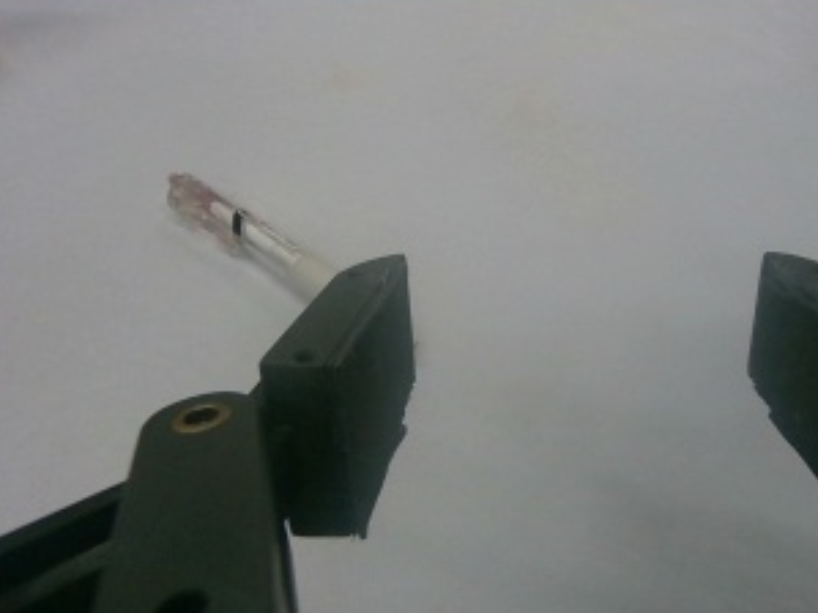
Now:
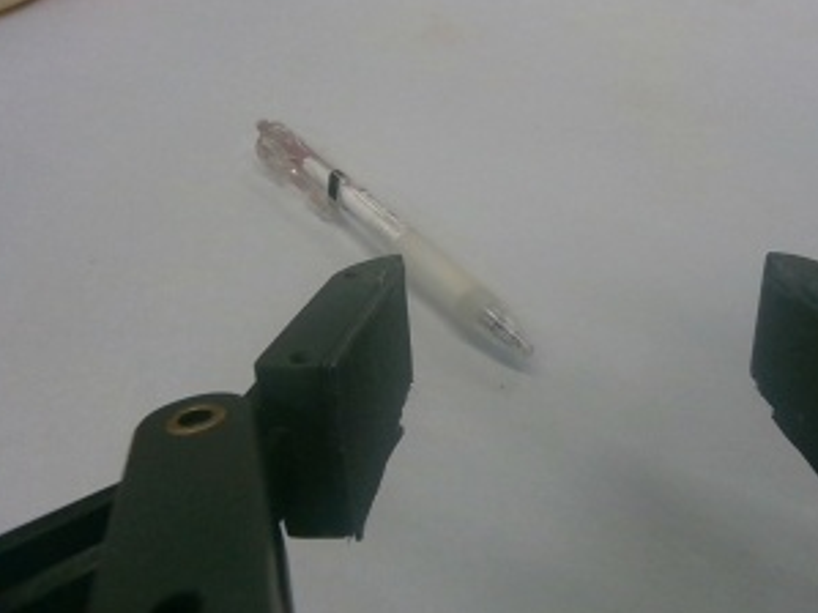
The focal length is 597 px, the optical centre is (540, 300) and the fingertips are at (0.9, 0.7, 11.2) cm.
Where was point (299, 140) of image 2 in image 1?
[207, 188]
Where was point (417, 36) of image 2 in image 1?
[320, 84]
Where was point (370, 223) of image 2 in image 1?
[271, 251]
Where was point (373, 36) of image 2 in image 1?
[278, 88]
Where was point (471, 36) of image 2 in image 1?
[371, 80]
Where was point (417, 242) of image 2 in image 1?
[314, 264]
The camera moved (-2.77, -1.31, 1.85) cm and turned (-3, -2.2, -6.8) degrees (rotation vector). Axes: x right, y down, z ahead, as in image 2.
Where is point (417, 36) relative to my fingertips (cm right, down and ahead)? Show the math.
Same point in image 1: (320, 84)
Lens distortion: small
Without the rotation = (320, 84) rotated by (3, 2.2, 6.8) degrees = (370, 27)
Disparity in x = 370 − 417 = -47 px
Pixels from centre = 370 − 540 = -170 px
Depth = (focal length × move right − pixels from centre × move ahead) / disparity = (597 × (-2.77) − (-170) × 1.85) / (-47) = (-1653.69 − (-314.5)) / (-47) = -1339.19 / (-47) = 28.5 cm
Right of the camera = (x − centre x) × depth / focal length = (417 − 540) × 28.5 / 597 = -5.9 cm
Down from the camera = (y − centre y) × depth / focal length = (36 − 300) × 28.5 / 597 = -12.6 cm
From the fingertips = (right, down, depth) − fingertips = (-5.9, -12.6, 28.5) − (0.9, 0.7, 11.2) = (-6.8, -13.3, 17.3) cm
Between the fingers? no
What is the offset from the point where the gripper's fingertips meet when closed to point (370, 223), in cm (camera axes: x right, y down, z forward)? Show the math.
Same point in image 1: (271, 251)
Lens distortion: small
Without the rotation = (271, 251) rotated by (3, 2.2, 6.8) degrees = (306, 191)
Disparity in x = 306 − 370 = -64 px
Pixels from centre = 306 − 540 = -234 px
Depth = (focal length × move right − pixels from centre × move ahead) / disparity = (597 × (-2.77) − (-234) × 1.85) / (-64) = (-1653.69 − (-432.9)) / (-64) = -1220.79 / (-64) = 19.1 cm
Right of the camera = (x − centre x) × depth / focal length = (370 − 540) × 19.1 / 597 = -5.4 cm
Down from the camera = (y − centre y) × depth / focal length = (223 − 300) × 19.1 / 597 = -2.5 cm
From the fingertips = (right, down, depth) − fingertips = (-5.4, -2.5, 19.1) − (0.9, 0.7, 11.2) = (-6.3, -3.2, 7.9) cm
Between the fingers? no
